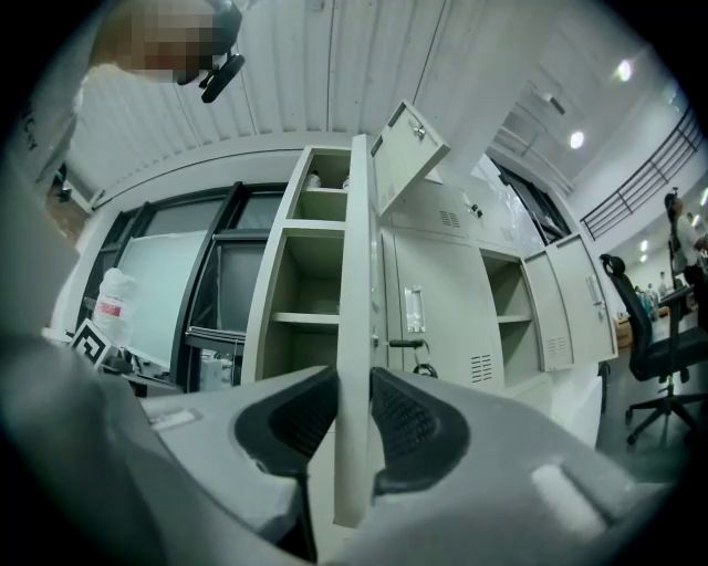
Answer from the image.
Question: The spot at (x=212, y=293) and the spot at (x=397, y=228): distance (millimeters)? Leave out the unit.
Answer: 1527

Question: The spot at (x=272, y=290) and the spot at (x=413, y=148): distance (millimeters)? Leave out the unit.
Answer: 498

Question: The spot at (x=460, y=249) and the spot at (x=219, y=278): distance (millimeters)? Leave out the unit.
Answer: 1667

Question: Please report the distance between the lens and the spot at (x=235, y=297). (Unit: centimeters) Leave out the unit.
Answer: 120.9

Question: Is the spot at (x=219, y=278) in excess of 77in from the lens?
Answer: No

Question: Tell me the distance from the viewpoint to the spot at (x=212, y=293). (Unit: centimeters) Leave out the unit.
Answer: 117.5

